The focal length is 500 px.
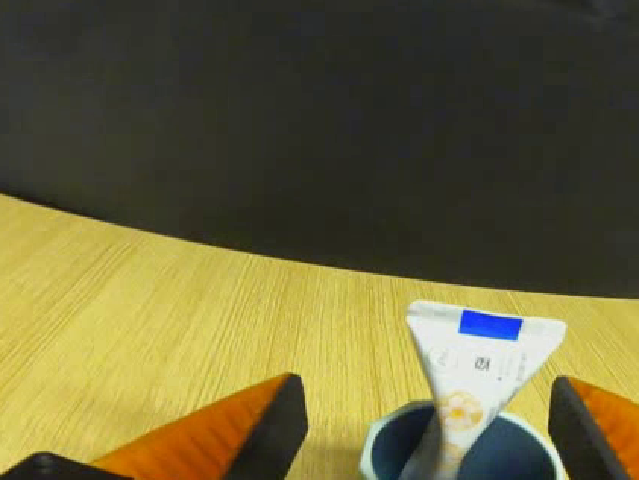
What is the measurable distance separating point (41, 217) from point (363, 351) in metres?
0.375

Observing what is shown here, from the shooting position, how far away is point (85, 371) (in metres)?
0.298

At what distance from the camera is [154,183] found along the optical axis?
45.6 cm

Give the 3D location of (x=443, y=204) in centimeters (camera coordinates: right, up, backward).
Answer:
(11.2, 3.6, -42.7)

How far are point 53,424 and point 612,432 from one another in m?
0.291

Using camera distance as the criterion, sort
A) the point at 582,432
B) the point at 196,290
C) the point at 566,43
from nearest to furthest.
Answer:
the point at 582,432
the point at 566,43
the point at 196,290

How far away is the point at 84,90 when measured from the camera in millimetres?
407

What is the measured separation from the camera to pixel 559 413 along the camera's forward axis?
0.434ft

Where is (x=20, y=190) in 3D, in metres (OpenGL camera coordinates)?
(-0.354, 0.050, -0.489)

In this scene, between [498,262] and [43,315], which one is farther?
[498,262]

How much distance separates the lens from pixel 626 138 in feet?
1.193

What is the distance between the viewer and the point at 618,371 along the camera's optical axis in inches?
13.62

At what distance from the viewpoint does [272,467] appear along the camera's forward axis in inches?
4.86

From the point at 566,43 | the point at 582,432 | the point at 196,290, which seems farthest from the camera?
the point at 196,290

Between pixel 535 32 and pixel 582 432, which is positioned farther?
pixel 535 32

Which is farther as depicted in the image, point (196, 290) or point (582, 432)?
point (196, 290)

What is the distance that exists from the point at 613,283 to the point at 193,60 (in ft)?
1.631

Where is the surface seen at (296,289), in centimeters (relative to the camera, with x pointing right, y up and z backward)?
(-2.2, -5.1, -44.0)

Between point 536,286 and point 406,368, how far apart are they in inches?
8.17

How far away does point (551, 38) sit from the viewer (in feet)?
1.063

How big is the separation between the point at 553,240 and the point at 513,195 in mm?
76

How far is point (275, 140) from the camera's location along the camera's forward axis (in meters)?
0.412

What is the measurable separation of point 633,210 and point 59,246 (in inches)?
22.41
